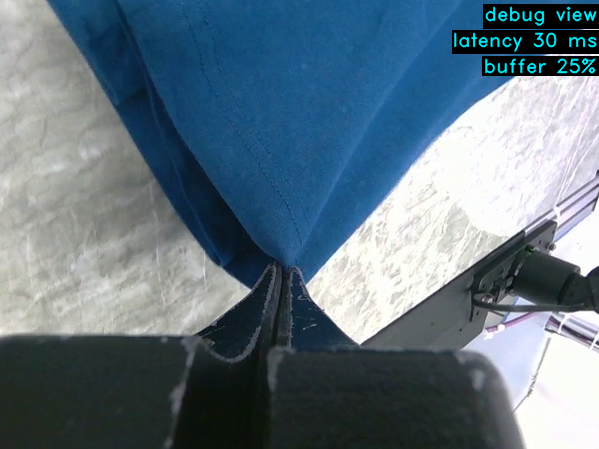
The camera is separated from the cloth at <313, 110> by 7in.
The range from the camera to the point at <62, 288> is 6in.
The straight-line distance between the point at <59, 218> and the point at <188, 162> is 2in.
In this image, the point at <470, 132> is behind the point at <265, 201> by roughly 6in.
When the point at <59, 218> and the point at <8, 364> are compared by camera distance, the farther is the point at <59, 218>.
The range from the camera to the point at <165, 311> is 8in.
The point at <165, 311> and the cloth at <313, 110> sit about 5in from each other.
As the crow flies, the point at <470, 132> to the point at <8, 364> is 13in.
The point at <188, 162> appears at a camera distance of 6in.
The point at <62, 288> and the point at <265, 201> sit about 4in from each other.
